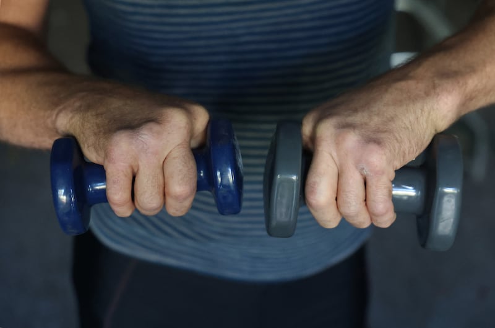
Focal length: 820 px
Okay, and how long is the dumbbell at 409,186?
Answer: About 16.5 cm.
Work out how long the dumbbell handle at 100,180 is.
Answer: About 10.8 cm.
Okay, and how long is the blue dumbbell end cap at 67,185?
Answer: About 8.0 cm.
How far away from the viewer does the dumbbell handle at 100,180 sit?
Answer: About 69.4 cm.
